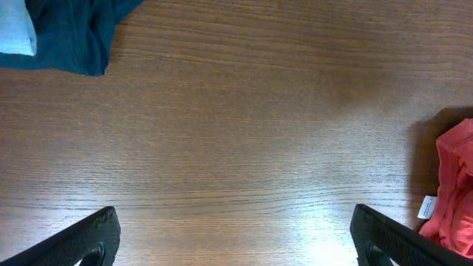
Q: If this photo were printed across a two-page spread, which page would the fabric @ 17,29 be on, right or left?
A: Left
Q: Would shifting the gripper slightly leftward, as seen by the camera, bring it nearer to the small white tag @ 427,207?
A: No
Q: If someone said the camera shows the small white tag @ 427,207 on the gripper's right, would you agree or disagree?
A: Agree
